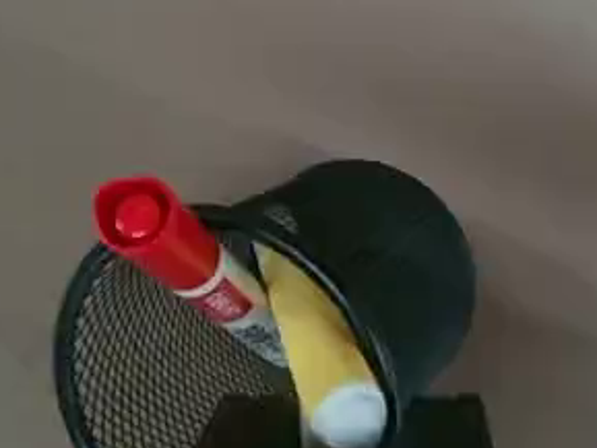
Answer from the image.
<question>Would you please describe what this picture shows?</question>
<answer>The picture shows a black mesh holder containing a red-capped marker or tube and a yellow item with a white end, with a dark rounded object beside it on a plain brownish-grey surface.</answer>
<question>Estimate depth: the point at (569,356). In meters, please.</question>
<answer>about 0.251 m</answer>
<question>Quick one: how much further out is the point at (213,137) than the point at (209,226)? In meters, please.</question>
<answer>about 0.107 m</answer>
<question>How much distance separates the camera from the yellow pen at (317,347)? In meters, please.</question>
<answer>about 0.173 m</answer>
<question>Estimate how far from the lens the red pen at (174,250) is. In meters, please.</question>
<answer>about 0.158 m</answer>
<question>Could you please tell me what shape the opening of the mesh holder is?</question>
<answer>The opening of the mesh holder is round.</answer>
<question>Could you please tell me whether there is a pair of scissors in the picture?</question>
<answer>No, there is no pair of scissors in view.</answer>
